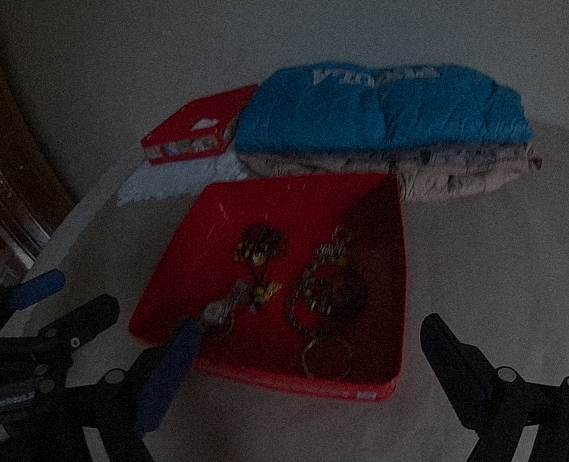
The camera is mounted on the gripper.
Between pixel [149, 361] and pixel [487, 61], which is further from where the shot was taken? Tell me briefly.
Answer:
Between pixel [487, 61] and pixel [149, 361], the greater distance from the camera belongs to pixel [487, 61].
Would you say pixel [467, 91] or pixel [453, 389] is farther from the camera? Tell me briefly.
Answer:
From the camera's viewpoint, the farther of pixel [467, 91] and pixel [453, 389] is pixel [467, 91].
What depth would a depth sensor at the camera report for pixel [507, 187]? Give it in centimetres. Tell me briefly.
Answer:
In camera coordinates, pixel [507, 187] has a depth of 31.6 cm.
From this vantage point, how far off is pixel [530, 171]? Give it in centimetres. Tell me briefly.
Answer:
The distance between the lens and pixel [530, 171] is 30.2 cm.
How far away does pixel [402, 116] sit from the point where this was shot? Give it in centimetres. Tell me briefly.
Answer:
Pixel [402, 116] lies at roughly 33.4 cm from the camera.
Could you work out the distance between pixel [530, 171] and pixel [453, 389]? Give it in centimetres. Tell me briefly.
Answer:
Measured point to point, pixel [530, 171] and pixel [453, 389] are 42.6 cm apart.
